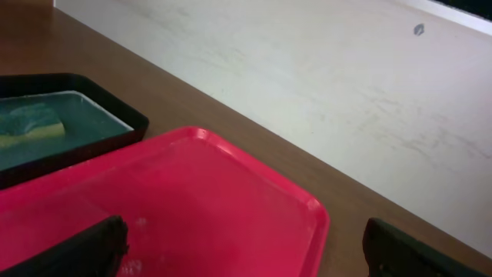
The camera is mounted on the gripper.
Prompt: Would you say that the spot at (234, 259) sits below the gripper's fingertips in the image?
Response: Yes.

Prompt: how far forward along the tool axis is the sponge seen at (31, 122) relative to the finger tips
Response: I'd say 22.2 centimeters.

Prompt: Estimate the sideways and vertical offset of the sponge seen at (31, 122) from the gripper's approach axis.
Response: The alignment correction needed for the sponge seen at (31, 122) in the gripper frame is 27.4 centimeters left and 4.3 centimeters down.

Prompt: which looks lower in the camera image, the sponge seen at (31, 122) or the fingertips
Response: In the camera image, the fingertips appear lower than the sponge seen at (31, 122).

